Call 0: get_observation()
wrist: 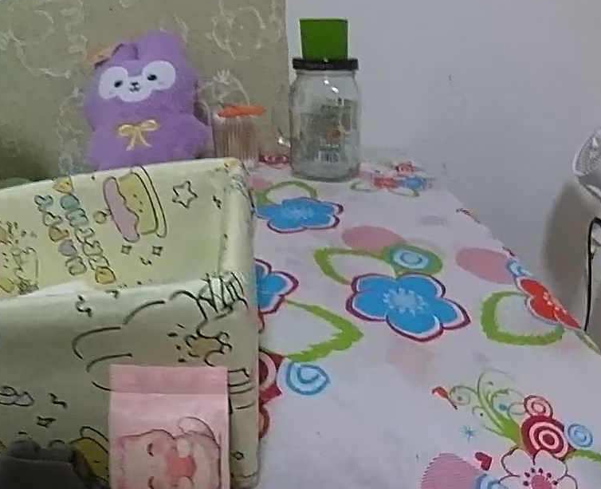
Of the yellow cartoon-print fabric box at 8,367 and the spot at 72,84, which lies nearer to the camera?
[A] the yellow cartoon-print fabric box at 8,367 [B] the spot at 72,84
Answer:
[A]
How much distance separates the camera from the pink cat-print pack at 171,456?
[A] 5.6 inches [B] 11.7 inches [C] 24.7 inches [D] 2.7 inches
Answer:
[A]
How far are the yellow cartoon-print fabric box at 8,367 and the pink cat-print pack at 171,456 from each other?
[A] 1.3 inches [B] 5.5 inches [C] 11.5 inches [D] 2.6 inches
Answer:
[D]
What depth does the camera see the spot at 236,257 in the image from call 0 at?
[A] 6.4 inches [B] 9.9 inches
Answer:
[A]
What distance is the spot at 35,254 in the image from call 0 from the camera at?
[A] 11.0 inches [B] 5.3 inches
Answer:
[A]
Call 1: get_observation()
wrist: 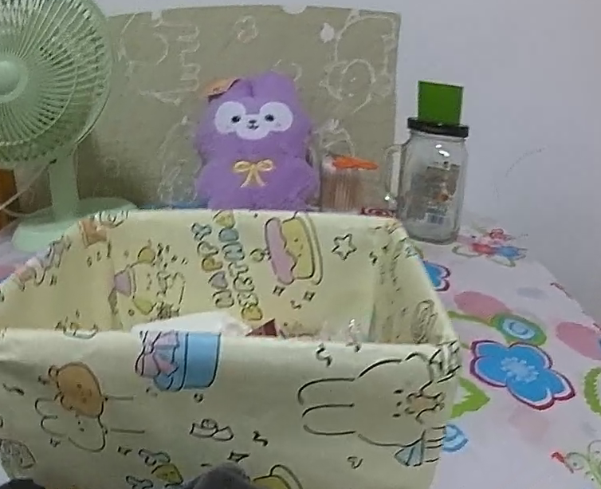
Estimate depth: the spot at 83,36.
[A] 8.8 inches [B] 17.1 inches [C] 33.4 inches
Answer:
[B]
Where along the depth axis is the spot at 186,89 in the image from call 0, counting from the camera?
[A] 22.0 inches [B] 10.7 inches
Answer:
[A]
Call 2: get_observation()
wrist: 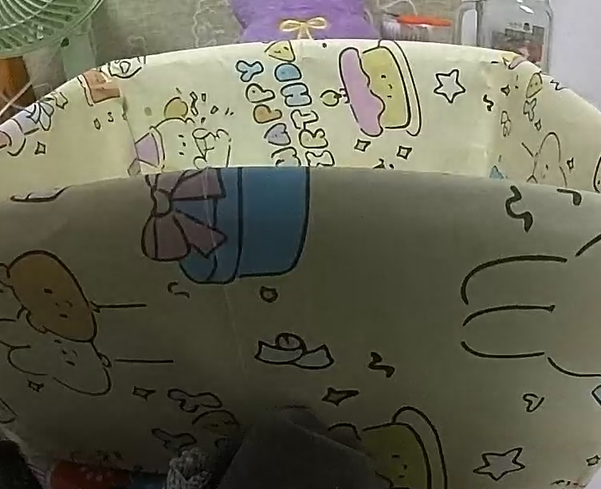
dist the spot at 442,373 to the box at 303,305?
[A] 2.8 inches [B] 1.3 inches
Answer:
[B]
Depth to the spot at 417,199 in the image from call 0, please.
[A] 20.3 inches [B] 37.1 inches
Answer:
[A]
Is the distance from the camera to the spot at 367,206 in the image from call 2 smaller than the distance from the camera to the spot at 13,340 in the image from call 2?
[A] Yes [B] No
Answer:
[A]
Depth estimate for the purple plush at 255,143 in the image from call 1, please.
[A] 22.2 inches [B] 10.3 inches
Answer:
[A]
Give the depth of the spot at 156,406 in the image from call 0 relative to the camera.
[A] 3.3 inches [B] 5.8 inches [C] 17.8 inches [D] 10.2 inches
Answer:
[B]
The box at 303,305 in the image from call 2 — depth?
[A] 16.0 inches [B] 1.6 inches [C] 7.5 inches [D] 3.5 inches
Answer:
[D]
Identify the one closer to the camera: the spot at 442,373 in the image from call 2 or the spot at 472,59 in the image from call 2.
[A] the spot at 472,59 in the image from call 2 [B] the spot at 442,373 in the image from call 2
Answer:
[B]
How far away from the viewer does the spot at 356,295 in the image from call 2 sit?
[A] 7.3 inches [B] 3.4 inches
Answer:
[B]
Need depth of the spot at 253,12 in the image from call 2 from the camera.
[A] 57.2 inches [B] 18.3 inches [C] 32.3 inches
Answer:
[B]
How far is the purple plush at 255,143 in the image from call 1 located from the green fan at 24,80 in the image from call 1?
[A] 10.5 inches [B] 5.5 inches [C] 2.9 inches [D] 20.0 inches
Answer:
[A]
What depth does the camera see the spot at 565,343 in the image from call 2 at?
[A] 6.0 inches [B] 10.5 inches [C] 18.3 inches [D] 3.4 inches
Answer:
[D]
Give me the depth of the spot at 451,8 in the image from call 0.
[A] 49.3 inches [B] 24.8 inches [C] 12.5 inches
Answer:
[B]
